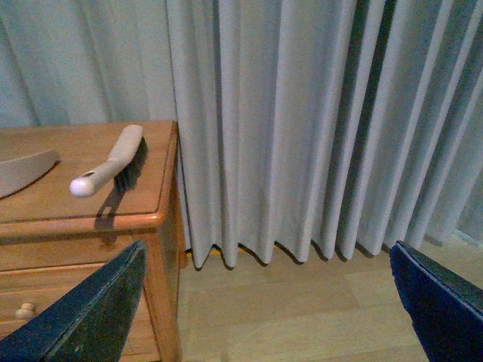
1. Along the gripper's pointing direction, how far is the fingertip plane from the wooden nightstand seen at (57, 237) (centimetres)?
26.0 centimetres
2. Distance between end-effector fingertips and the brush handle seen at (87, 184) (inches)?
10.9 inches
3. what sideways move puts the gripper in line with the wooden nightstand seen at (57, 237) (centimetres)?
Left: 27.6 centimetres
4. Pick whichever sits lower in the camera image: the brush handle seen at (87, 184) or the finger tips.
The finger tips
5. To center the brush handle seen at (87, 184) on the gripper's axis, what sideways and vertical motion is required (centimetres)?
Left: 17.2 centimetres, down: 8.9 centimetres
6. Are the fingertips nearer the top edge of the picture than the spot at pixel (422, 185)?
No
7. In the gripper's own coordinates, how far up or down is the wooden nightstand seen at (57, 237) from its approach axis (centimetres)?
Down: 21.4 centimetres
